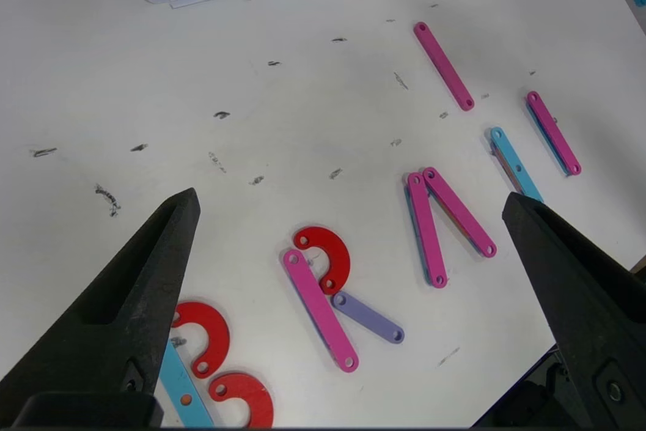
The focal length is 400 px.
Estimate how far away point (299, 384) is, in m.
0.37
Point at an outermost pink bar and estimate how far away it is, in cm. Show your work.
Location: (553, 134)
Edge pixels: (529, 92), (576, 174)
Apparent span = √((576 − 529)² + (174 − 92)²) = 95 px
Real span ≈ 13.0 cm
Distance from the camera = focal length × real span / apparent span = 400 × 13.0 / 95 = 54.7 cm
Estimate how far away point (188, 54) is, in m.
0.41
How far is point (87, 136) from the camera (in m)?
0.36
